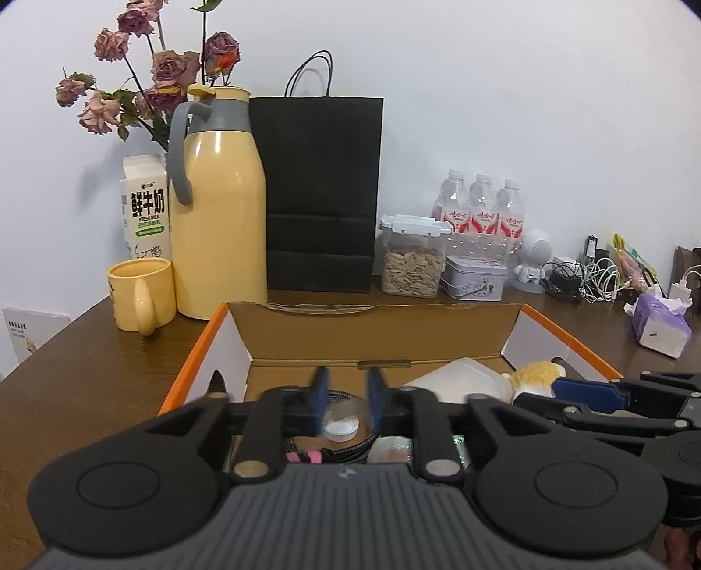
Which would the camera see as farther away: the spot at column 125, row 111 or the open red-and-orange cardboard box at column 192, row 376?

spot at column 125, row 111

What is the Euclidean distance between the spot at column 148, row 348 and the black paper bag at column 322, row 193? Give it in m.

0.350

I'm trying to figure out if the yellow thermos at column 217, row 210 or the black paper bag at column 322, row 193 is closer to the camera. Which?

yellow thermos

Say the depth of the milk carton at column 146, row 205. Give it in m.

0.442

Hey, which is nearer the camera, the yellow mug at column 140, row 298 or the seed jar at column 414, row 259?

yellow mug

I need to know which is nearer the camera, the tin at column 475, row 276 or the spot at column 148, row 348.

spot at column 148, row 348

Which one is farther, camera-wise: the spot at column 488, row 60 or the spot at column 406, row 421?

spot at column 488, row 60

